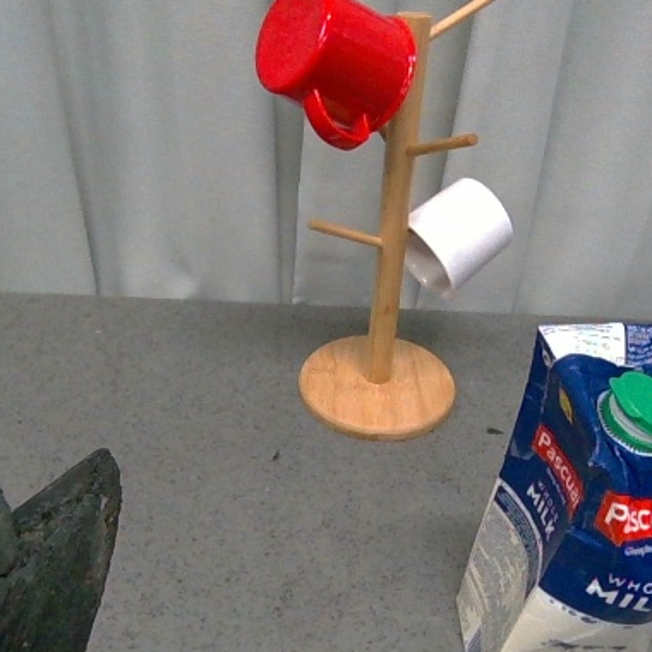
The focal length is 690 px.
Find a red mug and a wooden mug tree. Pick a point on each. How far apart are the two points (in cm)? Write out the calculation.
Red mug: at (333, 54), depth: about 37.1 cm
Wooden mug tree: at (380, 271), depth: about 51.4 cm
Gap across the image: about 10.8 cm
Depth gap = 51.4 - 37.1 = 14.3 cm
Total distance = sqrt(gap across the image^2 + depth gap^2) = sqrt(10.8^2 + 14.3^2) = 17.9 cm
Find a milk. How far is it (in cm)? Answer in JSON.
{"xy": [589, 544], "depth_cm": 26.6}
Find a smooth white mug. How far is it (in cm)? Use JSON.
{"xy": [462, 234], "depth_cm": 49.6}
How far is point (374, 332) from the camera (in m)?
0.545
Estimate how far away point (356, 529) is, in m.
0.456
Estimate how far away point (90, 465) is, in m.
0.092
